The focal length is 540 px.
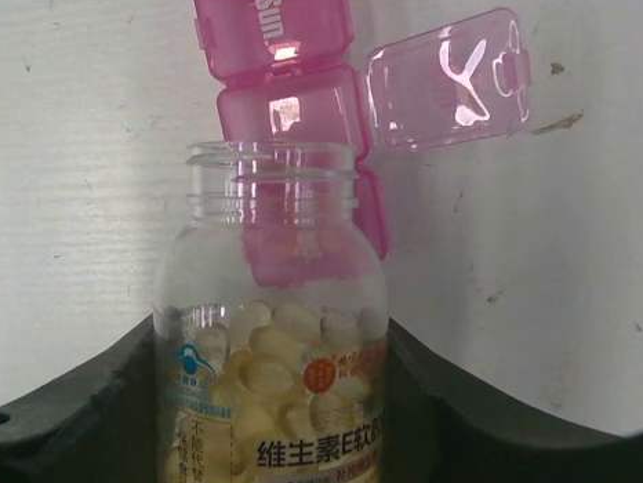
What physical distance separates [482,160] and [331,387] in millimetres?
100

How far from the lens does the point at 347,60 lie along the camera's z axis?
0.537 ft

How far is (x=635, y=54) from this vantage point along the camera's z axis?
167 millimetres

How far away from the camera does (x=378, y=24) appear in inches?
6.44

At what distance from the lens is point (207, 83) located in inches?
6.47

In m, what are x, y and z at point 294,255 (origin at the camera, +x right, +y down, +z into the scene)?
(-0.005, 0.003, 0.102)

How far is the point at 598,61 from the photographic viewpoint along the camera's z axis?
0.547 ft

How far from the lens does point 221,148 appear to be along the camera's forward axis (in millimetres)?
106

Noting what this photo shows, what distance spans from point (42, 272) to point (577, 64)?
180 millimetres

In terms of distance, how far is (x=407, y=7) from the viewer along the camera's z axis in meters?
0.163

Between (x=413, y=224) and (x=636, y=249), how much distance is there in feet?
0.230

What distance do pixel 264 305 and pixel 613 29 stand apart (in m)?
0.139

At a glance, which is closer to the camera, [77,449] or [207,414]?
[77,449]

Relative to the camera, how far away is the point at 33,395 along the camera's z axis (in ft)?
0.271

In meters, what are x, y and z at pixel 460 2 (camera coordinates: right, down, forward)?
(0.040, -0.071, 0.163)

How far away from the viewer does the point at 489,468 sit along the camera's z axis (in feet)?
0.206

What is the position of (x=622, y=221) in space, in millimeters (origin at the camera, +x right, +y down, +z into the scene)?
(93, -6, 174)

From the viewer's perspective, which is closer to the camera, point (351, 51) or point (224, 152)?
point (224, 152)

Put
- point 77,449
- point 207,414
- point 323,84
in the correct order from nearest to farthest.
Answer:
point 77,449 → point 207,414 → point 323,84

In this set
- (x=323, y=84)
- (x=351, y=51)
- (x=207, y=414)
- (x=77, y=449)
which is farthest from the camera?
(x=351, y=51)

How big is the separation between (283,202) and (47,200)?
10.3 centimetres

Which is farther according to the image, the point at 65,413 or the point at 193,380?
the point at 193,380
